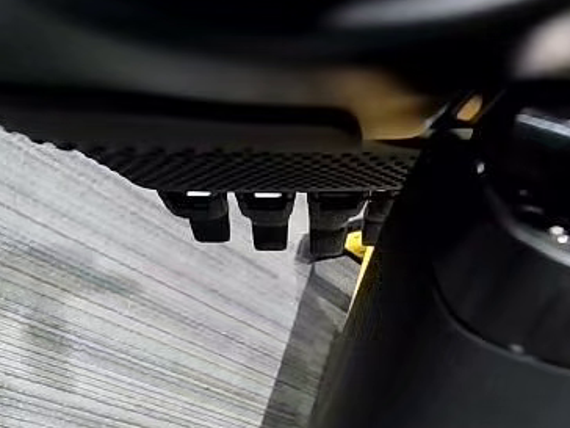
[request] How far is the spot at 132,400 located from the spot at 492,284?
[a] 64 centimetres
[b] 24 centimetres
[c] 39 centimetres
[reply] [a] 64 centimetres
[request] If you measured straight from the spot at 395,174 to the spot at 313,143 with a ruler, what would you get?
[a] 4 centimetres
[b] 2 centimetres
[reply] [b] 2 centimetres
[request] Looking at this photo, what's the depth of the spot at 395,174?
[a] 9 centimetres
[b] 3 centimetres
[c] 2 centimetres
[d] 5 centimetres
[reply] [a] 9 centimetres
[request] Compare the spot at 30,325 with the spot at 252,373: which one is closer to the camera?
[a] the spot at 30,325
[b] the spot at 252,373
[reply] [a] the spot at 30,325
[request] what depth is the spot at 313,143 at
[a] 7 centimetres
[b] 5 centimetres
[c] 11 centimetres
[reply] [a] 7 centimetres
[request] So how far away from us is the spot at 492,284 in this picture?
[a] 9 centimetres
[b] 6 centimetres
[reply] [b] 6 centimetres
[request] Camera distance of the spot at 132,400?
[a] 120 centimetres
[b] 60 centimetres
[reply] [b] 60 centimetres
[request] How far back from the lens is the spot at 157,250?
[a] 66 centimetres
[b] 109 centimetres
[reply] [a] 66 centimetres
